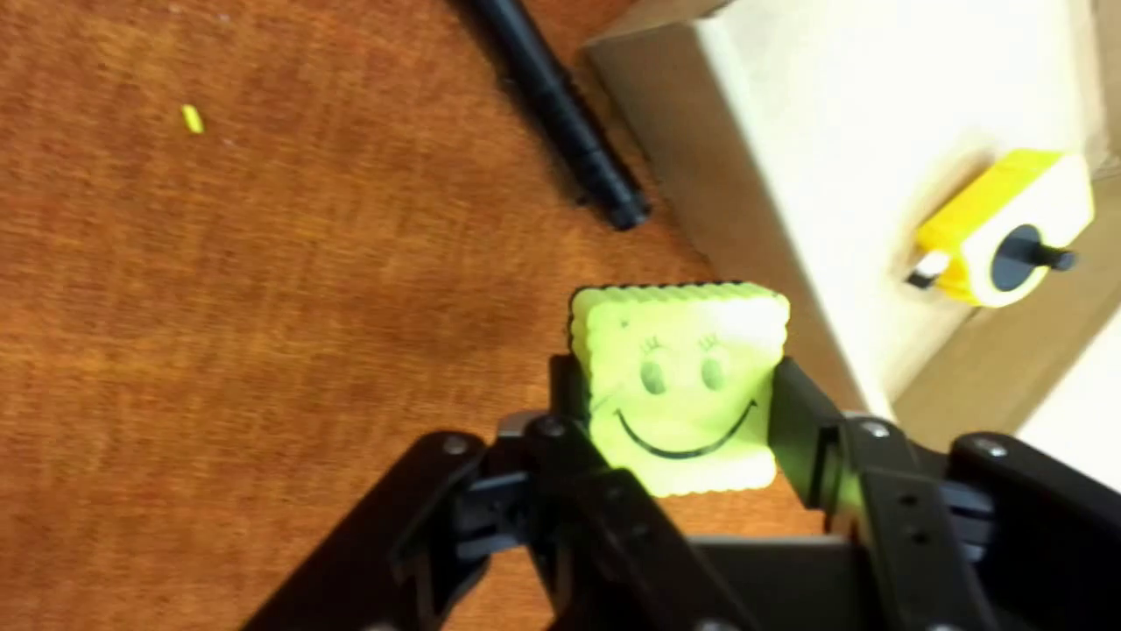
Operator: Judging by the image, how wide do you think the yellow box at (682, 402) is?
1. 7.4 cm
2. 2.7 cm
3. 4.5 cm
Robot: 3.
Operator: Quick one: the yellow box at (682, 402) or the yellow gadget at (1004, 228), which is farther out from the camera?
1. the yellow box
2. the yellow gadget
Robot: 2.
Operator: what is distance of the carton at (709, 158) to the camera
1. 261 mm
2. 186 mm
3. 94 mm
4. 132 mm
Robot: 2.
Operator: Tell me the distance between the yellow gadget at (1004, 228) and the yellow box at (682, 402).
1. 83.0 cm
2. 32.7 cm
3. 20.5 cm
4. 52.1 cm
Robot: 3.
